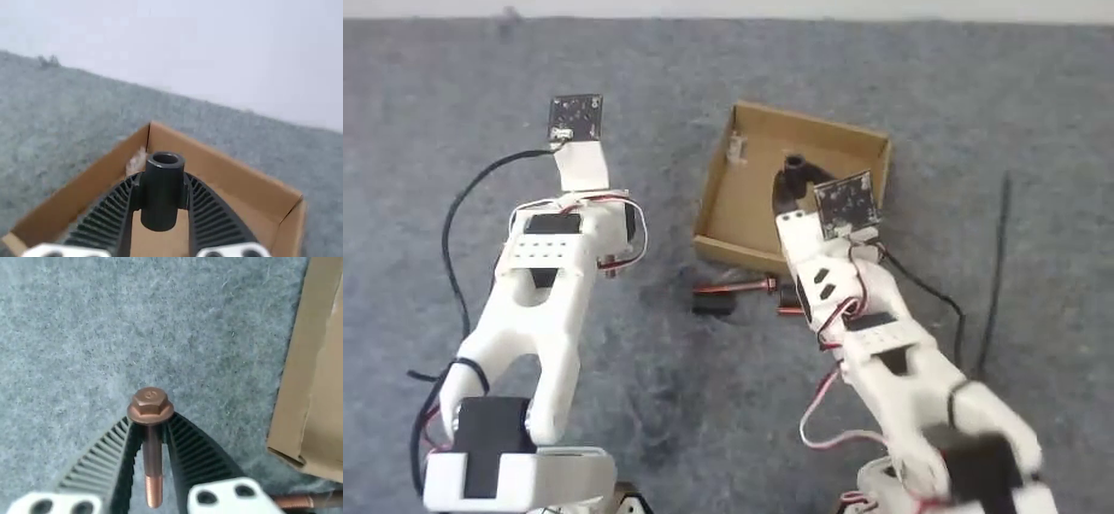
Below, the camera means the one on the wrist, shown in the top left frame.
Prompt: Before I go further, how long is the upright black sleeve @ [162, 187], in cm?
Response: 3.8 cm

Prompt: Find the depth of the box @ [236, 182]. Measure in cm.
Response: 22.8 cm

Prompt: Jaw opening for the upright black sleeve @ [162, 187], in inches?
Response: 0.8 in

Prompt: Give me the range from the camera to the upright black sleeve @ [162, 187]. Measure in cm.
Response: 11.0 cm

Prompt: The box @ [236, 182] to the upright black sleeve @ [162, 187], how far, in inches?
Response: 5.3 in

